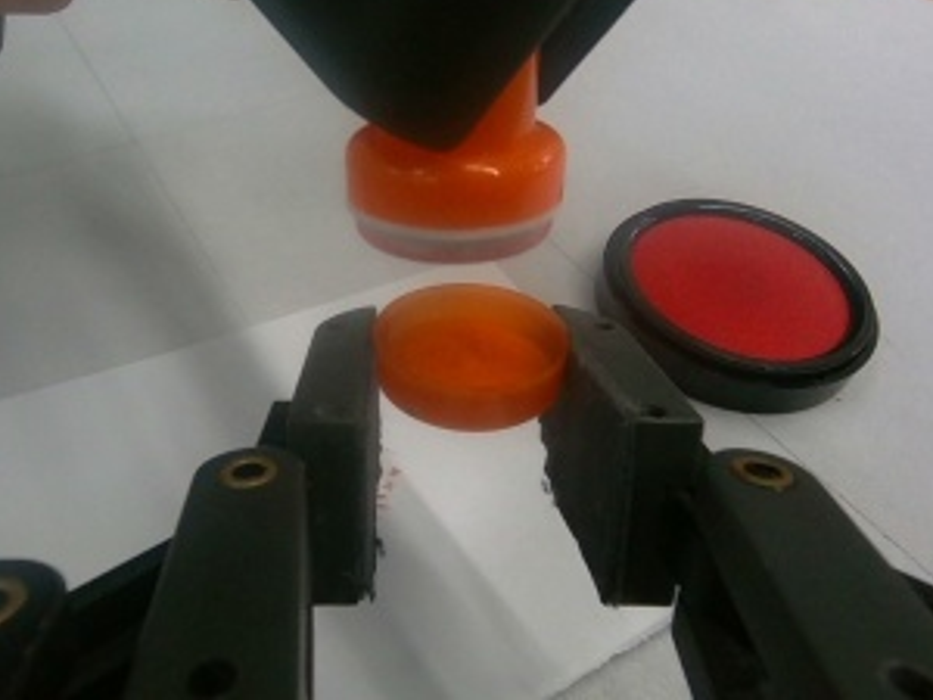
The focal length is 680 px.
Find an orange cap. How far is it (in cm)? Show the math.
Location: (471, 337)
Edge pixels: (377, 356), (564, 356)
Size in pixels = 564 − 377 = 187 px
True size ≈ 2.2 cm
Depth = focal length × true size ÷ size in pixels = 680 × 2.2 ÷ 187 = 8.0 cm
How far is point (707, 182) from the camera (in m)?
0.227
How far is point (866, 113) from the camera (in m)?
0.262
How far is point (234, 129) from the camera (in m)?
0.237
